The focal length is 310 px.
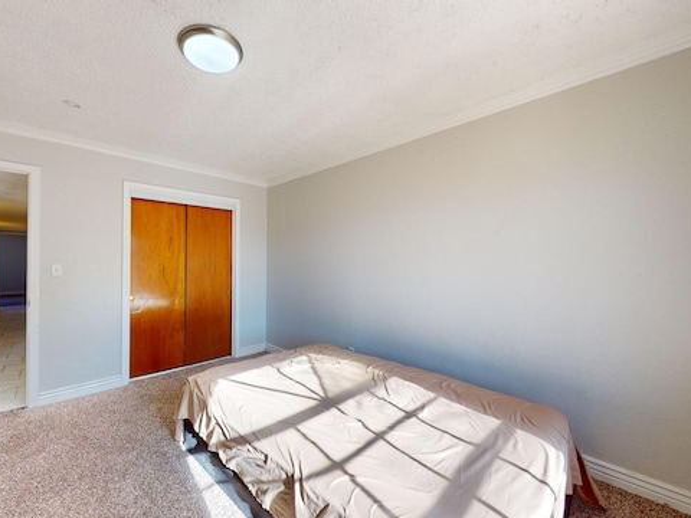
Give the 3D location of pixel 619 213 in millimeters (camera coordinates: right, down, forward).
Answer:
(1494, -254, 1952)

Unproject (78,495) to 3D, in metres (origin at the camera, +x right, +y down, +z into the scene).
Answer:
(-1.45, 1.28, 1.51)

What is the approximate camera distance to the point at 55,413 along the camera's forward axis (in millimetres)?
2266

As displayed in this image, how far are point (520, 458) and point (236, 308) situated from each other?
3355 millimetres

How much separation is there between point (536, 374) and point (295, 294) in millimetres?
2517

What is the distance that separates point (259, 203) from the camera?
4.17 metres

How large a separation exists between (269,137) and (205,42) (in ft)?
4.24

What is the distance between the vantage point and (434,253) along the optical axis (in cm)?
267

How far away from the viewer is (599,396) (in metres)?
2.02

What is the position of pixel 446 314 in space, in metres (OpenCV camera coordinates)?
(0.77, 0.44, 2.60)

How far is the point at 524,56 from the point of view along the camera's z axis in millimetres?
1898

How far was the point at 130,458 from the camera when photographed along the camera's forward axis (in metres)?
1.84

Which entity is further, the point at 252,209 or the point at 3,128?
the point at 252,209

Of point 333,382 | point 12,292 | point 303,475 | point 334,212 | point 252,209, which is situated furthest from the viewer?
point 12,292

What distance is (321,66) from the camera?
1824 millimetres

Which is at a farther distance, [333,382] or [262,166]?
[262,166]

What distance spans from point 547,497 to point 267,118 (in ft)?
8.72

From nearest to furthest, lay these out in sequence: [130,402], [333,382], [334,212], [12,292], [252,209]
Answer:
[333,382], [130,402], [334,212], [252,209], [12,292]

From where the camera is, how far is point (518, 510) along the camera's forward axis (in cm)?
110

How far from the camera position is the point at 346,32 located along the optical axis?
1574mm

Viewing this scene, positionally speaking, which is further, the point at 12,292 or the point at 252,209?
the point at 12,292

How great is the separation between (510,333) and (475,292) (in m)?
0.34

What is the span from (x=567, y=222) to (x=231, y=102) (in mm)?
2345
